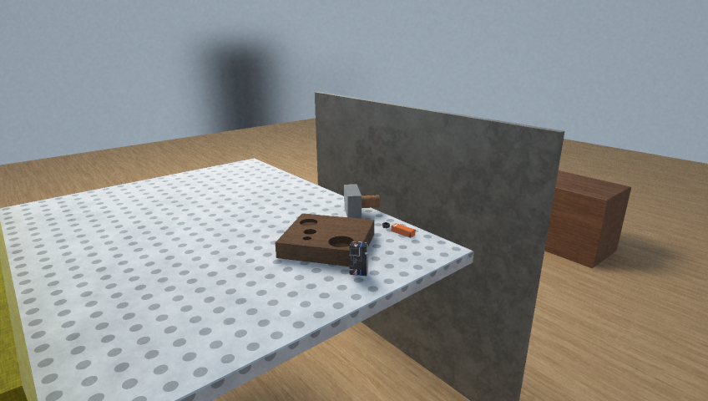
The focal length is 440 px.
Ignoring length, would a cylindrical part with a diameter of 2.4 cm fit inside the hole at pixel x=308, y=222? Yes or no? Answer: yes
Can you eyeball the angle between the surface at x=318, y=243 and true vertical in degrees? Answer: 88
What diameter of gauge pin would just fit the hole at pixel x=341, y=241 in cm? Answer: 5.2
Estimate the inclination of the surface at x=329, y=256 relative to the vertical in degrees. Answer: 0
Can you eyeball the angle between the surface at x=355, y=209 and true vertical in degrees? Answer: 0
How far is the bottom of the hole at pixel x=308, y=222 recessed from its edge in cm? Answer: 0.9
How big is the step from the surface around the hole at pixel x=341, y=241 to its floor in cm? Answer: 1.7
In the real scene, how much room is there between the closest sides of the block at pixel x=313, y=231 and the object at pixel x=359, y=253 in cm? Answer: 0.8
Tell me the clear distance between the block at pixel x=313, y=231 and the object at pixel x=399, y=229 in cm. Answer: 4.2
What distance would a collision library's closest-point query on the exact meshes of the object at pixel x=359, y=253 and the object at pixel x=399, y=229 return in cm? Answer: 17.5
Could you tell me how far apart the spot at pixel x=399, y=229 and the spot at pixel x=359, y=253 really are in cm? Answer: 20.8
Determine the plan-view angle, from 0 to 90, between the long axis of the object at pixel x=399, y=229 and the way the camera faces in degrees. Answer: 48
